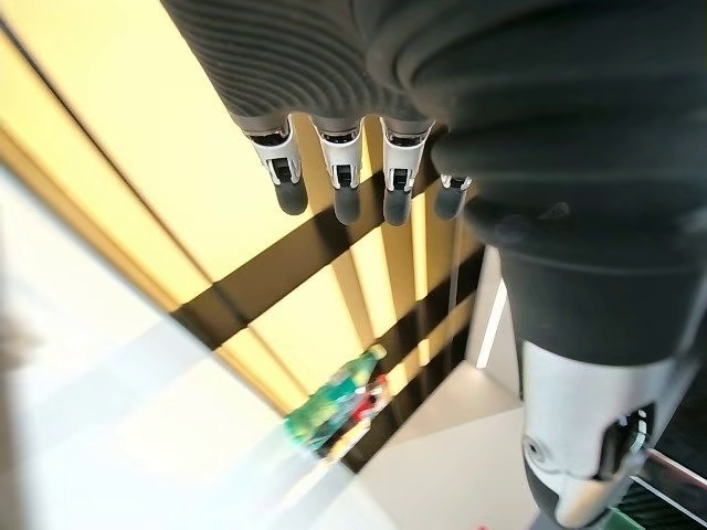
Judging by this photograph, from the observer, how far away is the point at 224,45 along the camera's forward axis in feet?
0.236

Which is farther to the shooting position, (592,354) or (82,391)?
(82,391)

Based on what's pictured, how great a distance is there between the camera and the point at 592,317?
70 mm

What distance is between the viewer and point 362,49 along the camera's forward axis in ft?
0.214

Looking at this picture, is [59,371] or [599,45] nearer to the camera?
[599,45]

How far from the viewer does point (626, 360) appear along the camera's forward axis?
0.074m

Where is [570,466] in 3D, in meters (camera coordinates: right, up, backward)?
(0.063, -0.055, -0.104)

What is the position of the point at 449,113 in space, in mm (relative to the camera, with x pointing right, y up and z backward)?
(16, 32, -65)

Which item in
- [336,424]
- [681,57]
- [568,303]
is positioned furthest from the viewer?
[336,424]

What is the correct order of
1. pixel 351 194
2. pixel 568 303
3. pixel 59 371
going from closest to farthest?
pixel 568 303, pixel 351 194, pixel 59 371

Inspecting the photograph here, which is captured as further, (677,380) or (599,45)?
(677,380)

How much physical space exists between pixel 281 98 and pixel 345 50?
2.5 cm

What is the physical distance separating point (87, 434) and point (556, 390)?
1.978ft

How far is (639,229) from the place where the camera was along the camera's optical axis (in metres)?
0.057

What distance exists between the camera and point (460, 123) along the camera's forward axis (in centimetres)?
6.4

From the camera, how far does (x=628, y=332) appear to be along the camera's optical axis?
6.9cm

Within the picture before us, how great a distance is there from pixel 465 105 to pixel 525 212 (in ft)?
0.073

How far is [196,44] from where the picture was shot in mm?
74

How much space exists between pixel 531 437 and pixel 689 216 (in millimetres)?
79

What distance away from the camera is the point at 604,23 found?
4.4 cm

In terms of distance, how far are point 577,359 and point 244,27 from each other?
0.098 metres

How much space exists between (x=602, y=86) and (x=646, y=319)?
43 millimetres

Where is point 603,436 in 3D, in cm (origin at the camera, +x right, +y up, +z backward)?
(6.4, -4.0, -9.2)
